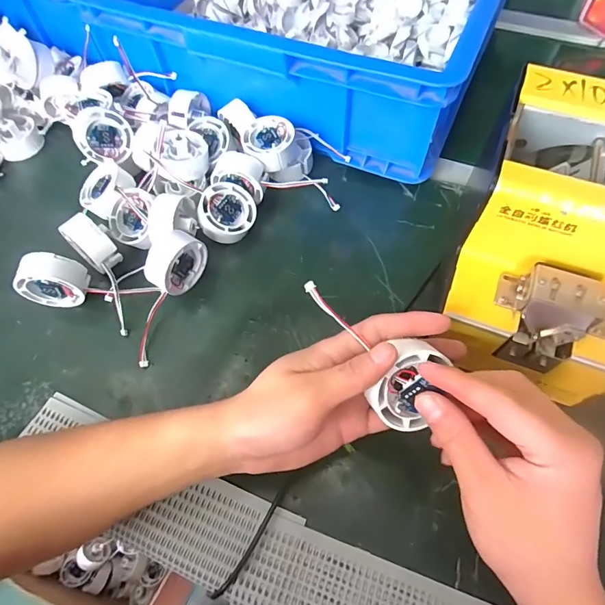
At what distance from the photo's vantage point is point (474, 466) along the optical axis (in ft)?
0.707

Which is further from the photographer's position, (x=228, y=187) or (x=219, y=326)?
(x=228, y=187)

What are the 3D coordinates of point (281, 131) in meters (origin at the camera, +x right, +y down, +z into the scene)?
(-0.021, -0.174, 0.415)

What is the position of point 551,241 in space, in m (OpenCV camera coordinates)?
(0.160, -0.039, 0.263)

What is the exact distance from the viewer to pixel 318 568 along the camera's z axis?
27.2cm

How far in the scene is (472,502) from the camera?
21.5 cm

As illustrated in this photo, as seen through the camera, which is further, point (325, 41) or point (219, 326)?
point (325, 41)

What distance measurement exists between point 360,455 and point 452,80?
309 mm

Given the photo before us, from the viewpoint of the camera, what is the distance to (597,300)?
0.249 metres

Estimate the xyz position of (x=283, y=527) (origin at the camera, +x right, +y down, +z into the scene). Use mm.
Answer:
(-13, 154, 281)

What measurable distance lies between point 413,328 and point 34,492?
248 mm

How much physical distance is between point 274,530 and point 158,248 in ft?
0.786

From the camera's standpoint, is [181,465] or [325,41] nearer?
[181,465]

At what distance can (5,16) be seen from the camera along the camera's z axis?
50.3 centimetres

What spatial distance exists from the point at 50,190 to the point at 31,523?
1.331 feet

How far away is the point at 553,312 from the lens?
25.6 cm

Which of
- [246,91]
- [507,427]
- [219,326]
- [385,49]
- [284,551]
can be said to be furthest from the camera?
[385,49]

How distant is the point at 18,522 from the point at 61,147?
446 millimetres

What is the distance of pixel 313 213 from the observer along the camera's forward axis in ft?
1.394

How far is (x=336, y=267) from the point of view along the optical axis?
0.392 m

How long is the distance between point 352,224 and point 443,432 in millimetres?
246

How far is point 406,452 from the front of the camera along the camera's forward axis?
0.990 ft

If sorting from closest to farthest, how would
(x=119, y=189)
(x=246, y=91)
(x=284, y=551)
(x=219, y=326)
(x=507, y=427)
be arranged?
(x=507, y=427), (x=284, y=551), (x=219, y=326), (x=119, y=189), (x=246, y=91)
